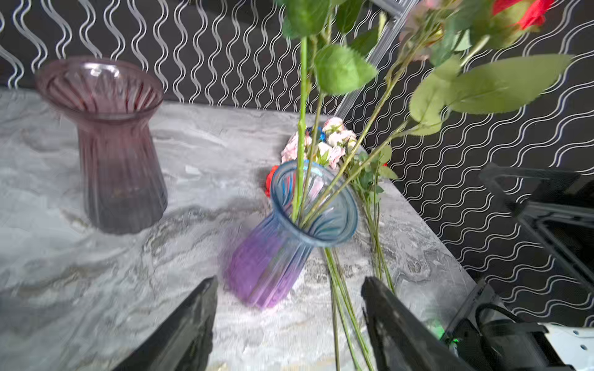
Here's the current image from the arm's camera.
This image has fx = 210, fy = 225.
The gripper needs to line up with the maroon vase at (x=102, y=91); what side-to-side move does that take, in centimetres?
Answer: left 21.0
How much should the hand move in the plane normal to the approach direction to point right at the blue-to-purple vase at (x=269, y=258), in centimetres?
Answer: left 2.8, down 10.6
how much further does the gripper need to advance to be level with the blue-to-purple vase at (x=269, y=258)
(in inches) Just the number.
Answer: 4.6
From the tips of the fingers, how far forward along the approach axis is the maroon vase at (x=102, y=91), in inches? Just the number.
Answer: 7.1
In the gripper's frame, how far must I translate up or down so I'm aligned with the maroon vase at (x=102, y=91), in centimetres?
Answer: up 6.2
